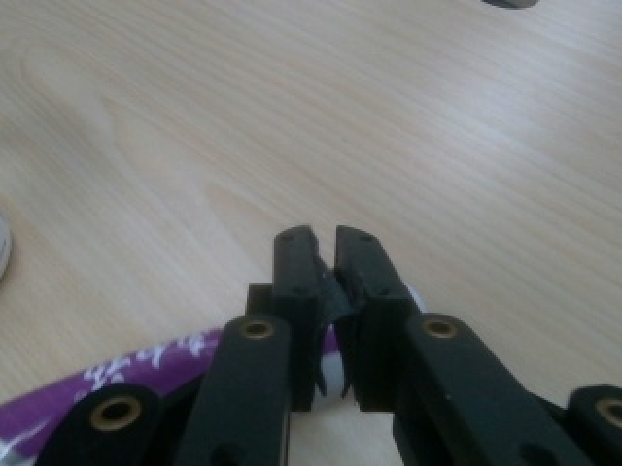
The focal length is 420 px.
Q: What distance is there between the surface at (x=80, y=86) and the surface at (x=247, y=61) in inches? Just the number.
A: 3.7
Q: What distance separates the surface at (x=210, y=119) from the camera in inches? Just the number.
A: 8.5
Q: How far is the surface at (x=80, y=266) to the surface at (x=76, y=175) in inches? Just the number.
A: 2.0
Q: Camera-wise, the surface at (x=370, y=63) or the surface at (x=539, y=169), which is closer?
A: surface at (x=539, y=169)
Q: Need depth of the surface at (x=80, y=86) from the camera. Answer in inches. Just the number.
A: 8.8
Q: i need the depth for the surface at (x=76, y=175)
Answer in inches. Just the number.
A: 7.5
Q: I need to know if the surface at (x=80, y=266) is closer than 4 inches to the camera. True or false?
A: False.
